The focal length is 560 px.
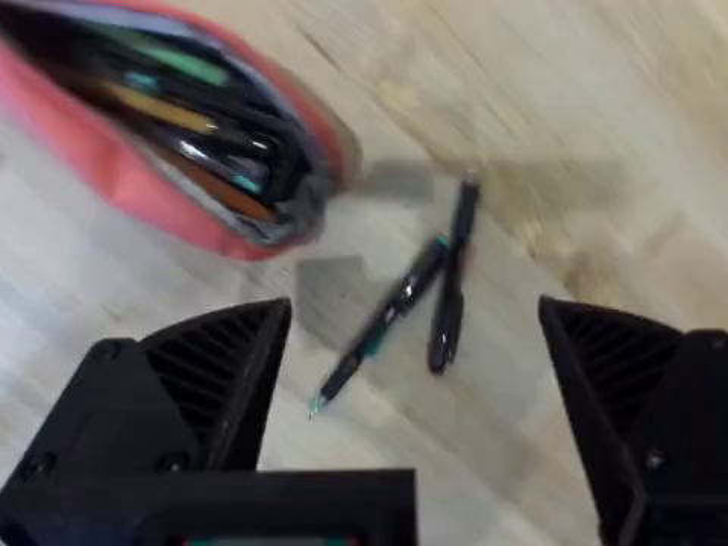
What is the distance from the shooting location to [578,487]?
15.04 inches

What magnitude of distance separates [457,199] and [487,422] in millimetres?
153

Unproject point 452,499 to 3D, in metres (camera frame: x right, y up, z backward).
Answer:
(0.062, -0.158, -0.385)

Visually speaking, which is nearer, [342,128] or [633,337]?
[633,337]

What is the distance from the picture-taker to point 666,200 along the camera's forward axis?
347 mm

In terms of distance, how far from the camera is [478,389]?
1.216 feet

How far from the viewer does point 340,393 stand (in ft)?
1.225

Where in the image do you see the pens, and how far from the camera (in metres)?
(396, 299), 0.355 metres

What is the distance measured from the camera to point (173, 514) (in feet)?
0.327

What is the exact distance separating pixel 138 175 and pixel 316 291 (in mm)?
132

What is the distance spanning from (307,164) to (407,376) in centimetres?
15.6

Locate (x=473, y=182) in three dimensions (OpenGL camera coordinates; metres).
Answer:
(0.069, 0.057, -0.343)

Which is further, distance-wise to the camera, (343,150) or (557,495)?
(557,495)

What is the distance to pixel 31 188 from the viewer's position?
0.354 metres

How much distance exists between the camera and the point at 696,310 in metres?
0.359

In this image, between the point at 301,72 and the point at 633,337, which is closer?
the point at 633,337

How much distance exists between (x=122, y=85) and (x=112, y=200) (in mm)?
74

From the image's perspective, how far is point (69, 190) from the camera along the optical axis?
1.161 ft

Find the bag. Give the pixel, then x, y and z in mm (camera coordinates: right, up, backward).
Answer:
[175, 129], at (-104, 80, -315)
